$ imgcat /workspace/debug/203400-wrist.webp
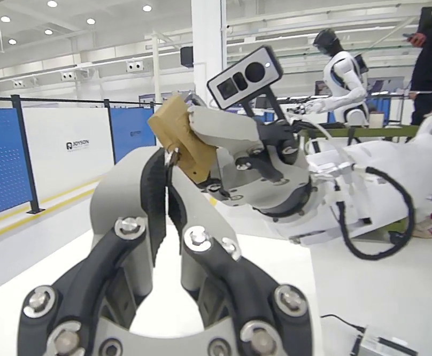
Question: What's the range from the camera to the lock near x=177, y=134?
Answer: Around 0.139 metres.

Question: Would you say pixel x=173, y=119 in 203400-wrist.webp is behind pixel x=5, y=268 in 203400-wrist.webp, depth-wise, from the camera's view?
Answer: No

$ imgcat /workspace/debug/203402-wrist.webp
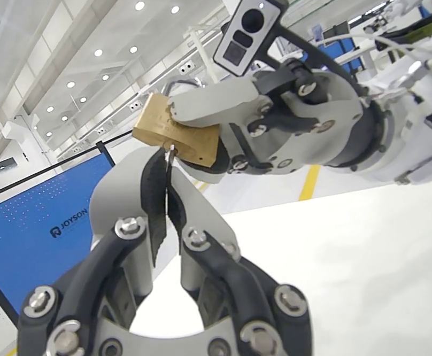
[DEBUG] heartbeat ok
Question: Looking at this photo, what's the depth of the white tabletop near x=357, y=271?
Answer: The depth is 0.428 metres.

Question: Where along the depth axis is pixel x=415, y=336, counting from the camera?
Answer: I'd say 0.305 metres.

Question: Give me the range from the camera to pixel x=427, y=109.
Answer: Roughly 0.208 metres from the viewpoint.

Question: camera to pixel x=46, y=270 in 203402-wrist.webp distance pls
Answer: Approximately 1.874 metres.

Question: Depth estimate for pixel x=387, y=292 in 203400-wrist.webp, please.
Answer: Around 1.485 metres.

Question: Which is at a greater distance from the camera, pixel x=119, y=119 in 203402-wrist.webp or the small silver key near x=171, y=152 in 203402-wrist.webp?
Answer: Pixel x=119, y=119 in 203402-wrist.webp, it's more distant.

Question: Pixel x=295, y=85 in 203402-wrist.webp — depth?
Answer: Around 0.148 metres.

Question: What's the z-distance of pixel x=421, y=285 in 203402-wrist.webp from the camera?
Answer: It's about 0.360 metres away.

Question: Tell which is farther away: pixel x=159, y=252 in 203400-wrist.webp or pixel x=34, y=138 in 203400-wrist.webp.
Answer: Pixel x=34, y=138 in 203400-wrist.webp is further away.

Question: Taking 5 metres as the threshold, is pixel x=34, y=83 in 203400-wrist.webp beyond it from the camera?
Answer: Yes

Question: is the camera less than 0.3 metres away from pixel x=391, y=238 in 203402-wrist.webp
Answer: No

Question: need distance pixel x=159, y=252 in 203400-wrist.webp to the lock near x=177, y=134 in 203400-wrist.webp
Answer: It's about 0.544 metres.

